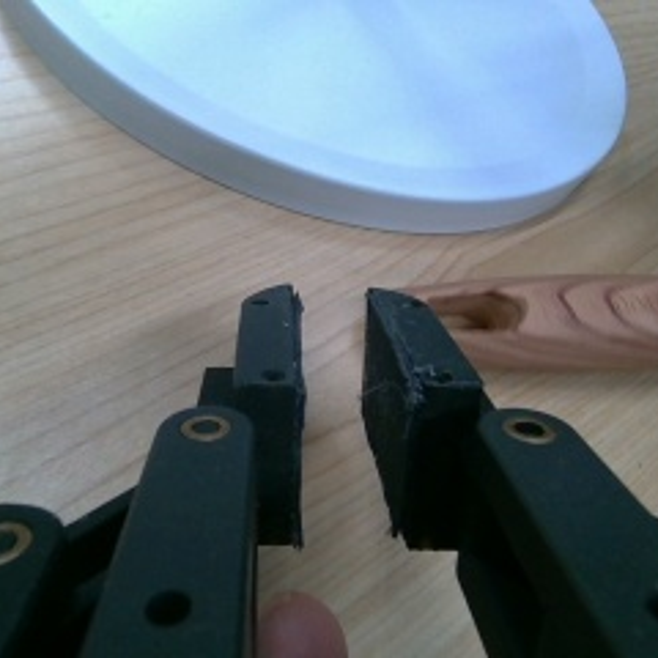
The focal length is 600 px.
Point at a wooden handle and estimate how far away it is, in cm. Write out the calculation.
Location: (546, 322)
Edge pixels: (623, 278), (623, 366)
Size in the image = 366 - 278 = 88 px
Physical size ~ 2.0 cm
Depth = focal length * physical size / size in the image = 600 * 2.0 / 88 = 13.6 cm
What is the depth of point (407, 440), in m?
0.075
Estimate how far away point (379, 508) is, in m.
0.109
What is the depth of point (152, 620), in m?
0.048
